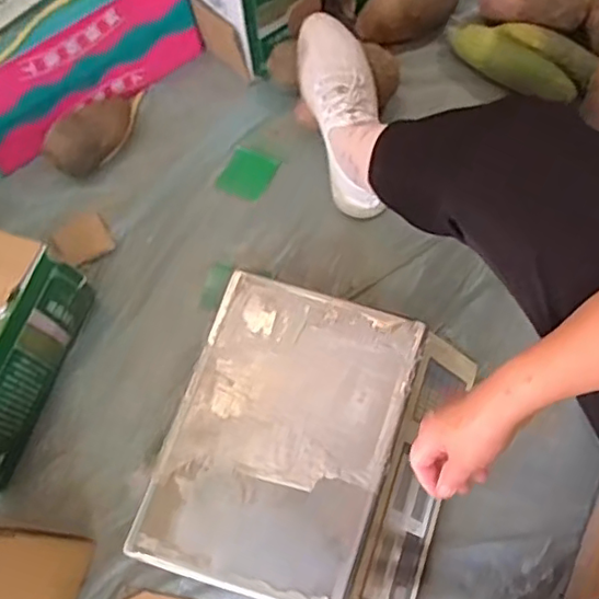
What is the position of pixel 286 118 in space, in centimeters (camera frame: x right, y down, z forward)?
(-1.1, -24.1, 94.9)

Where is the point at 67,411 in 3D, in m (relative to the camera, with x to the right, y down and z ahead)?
(-0.283, 0.145, 0.804)

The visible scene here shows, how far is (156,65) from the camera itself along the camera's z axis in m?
1.00

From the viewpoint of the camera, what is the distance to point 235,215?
2.983 ft

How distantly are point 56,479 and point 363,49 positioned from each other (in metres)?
0.67

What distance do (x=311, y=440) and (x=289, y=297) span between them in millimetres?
165

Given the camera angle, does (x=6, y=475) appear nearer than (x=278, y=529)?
No

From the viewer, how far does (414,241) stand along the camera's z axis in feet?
2.76

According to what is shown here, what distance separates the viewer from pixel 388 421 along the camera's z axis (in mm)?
656

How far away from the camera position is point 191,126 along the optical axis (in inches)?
37.39

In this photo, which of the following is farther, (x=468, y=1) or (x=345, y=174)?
(x=468, y=1)

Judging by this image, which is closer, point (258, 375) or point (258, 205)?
point (258, 375)

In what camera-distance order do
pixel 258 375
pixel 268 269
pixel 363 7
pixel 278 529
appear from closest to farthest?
1. pixel 278 529
2. pixel 258 375
3. pixel 268 269
4. pixel 363 7

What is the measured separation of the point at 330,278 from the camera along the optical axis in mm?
873

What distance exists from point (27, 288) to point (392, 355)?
0.40 m

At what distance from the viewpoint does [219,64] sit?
1.02m

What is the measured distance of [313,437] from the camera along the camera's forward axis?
0.66 m

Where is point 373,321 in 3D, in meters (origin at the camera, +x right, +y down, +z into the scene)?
(0.086, 0.029, 0.705)

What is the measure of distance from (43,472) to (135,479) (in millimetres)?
157

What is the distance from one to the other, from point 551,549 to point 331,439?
0.974 feet

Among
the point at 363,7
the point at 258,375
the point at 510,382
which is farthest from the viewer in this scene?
the point at 363,7

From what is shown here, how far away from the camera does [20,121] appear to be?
0.92 meters

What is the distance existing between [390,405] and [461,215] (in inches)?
8.92
